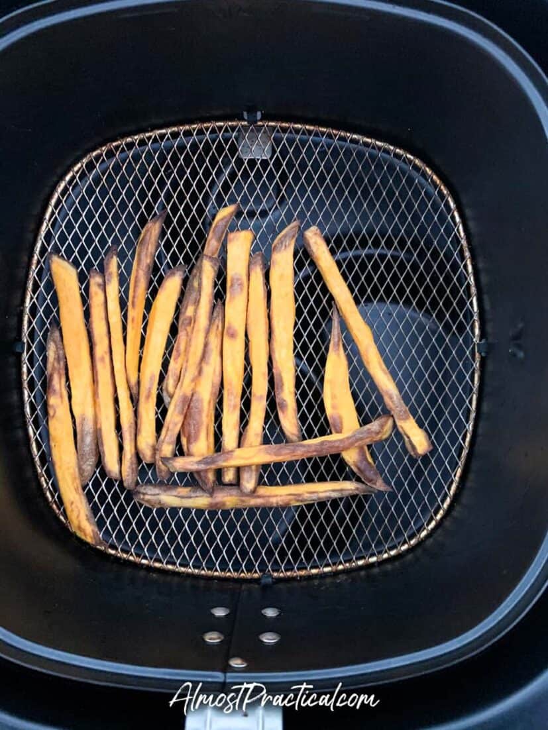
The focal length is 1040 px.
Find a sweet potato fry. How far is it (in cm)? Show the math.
Pixel: (235, 338)
Edge pixels: (228, 482), (240, 230)
Size in pixels = sqrt((240 - 228)**2 + (482 - 230)**2) = 252 px
Physical size ~ 10.6 cm
Depth = focal length * physical size / size in pixels = 1040 * 10.6 / 252 = 43.7 cm
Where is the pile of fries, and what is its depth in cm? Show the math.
Pixel: (205, 377)
Edge pixels: (50, 377), (394, 383)
Size in pixels = sqrt((394 - 50)**2 + (383 - 377)**2) = 344 px
Physical size ~ 14.6 cm
Depth = focal length * physical size / size in pixels = 1040 * 14.6 / 344 = 44.1 cm
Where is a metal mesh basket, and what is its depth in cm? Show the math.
Pixel: (381, 275)
Edge pixels: (205, 126), (366, 564)
Size in pixels = sqrt((366 - 205)**2 + (564 - 126)**2) = 467 px
Physical size ~ 21.8 cm
Depth = focal length * physical size / size in pixels = 1040 * 21.8 / 467 = 48.5 cm
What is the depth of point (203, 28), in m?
0.448
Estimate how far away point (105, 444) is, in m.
0.442
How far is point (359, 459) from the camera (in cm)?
43.9
